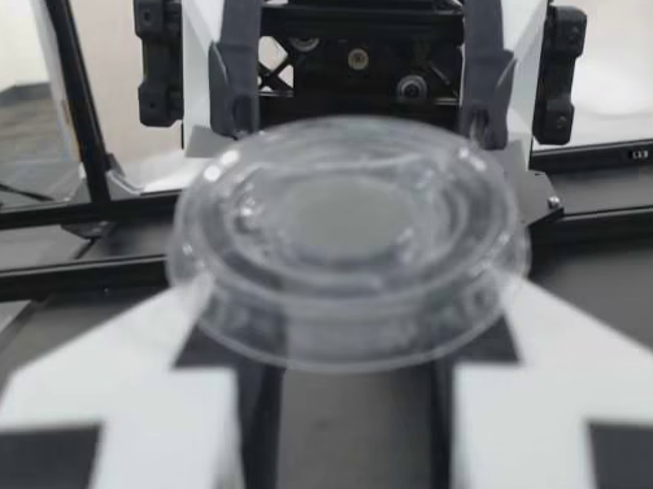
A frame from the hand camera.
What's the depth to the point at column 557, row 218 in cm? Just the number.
60.0
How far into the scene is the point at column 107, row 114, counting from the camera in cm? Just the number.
88.6
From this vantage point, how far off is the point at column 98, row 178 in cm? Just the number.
84.1
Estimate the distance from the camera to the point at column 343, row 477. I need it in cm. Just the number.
40.2
